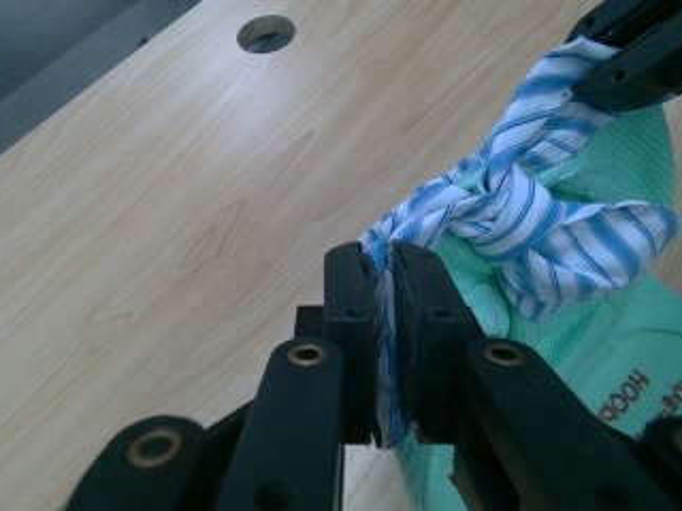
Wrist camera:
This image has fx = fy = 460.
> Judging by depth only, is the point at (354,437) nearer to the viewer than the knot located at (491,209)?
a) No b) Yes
b)
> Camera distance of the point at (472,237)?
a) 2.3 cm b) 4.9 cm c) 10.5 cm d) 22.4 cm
c)
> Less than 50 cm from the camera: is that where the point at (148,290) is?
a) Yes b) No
a)
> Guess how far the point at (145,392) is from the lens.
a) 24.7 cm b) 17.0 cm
a)
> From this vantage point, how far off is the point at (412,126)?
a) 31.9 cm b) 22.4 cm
a)
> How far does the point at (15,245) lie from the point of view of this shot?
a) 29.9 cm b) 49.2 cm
a)
